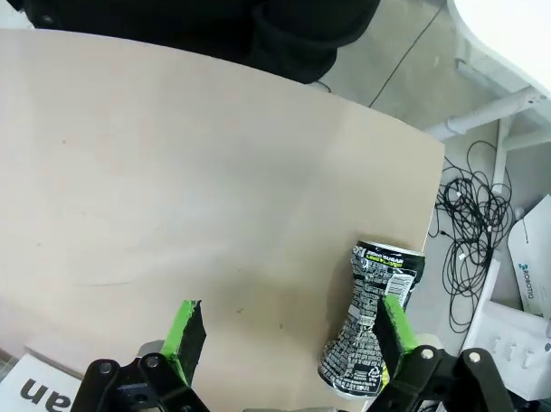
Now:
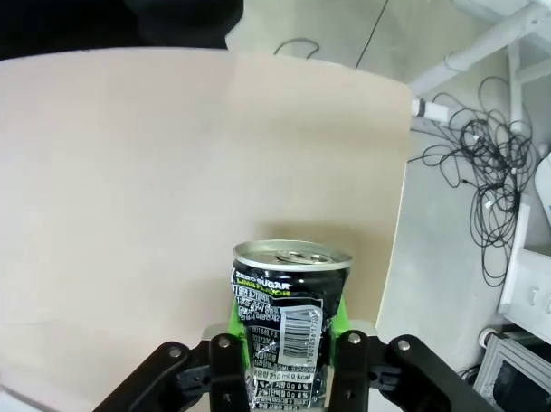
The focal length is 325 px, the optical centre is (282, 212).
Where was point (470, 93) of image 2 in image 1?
[459, 153]
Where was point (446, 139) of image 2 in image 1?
hidden
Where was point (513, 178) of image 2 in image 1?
[488, 235]
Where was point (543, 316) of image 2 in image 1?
[503, 363]
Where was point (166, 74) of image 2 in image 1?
[289, 97]
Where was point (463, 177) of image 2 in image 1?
[442, 229]
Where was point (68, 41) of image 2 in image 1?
[192, 41]
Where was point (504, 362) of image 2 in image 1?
hidden
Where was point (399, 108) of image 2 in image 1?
[438, 157]
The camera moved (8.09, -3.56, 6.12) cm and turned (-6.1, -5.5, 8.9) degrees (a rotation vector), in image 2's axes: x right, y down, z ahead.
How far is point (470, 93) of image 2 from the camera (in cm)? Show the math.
Match in image 1: (459, 153)
Lens distortion: too large to triangulate
Depth ≈ 101.9 cm
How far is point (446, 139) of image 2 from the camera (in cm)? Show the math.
Match in image 1: hidden, so can't triangulate
Depth ≈ 102.9 cm
